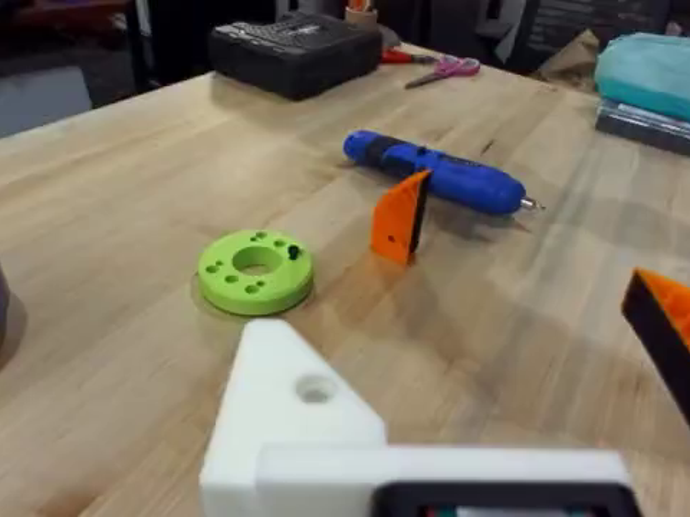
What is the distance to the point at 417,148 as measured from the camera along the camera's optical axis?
1.826 feet

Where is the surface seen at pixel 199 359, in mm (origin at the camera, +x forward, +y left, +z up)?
(360, 97, -68)

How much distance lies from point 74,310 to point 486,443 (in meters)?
0.300

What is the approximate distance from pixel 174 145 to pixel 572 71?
1.094 metres

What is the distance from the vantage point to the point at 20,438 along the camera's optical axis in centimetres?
30.8

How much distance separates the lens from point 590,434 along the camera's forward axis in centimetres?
32.9

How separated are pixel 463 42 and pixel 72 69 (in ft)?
3.856

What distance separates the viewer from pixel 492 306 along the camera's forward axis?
42.4cm

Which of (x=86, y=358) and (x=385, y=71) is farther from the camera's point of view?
(x=385, y=71)

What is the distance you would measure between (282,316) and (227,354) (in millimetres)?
51

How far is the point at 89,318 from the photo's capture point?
0.385m

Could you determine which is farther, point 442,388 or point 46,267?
point 46,267

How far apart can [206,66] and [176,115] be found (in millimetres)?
2077

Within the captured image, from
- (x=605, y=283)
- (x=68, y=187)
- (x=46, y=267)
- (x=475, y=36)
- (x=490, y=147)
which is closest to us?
(x=46, y=267)

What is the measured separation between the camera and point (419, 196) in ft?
1.389

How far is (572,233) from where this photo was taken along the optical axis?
1.710 ft

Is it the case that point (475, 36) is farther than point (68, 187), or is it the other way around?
point (475, 36)

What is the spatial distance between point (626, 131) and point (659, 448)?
54.4 centimetres

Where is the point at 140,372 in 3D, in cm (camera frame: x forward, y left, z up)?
(34.9, 13.2, -7.4)

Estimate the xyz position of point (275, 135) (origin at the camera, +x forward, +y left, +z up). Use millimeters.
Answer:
(644, 83, 149)

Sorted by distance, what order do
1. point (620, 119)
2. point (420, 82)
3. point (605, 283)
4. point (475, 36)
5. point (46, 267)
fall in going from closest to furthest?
point (46, 267) → point (605, 283) → point (620, 119) → point (420, 82) → point (475, 36)

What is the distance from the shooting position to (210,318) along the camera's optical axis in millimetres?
392

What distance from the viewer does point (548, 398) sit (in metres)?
0.351
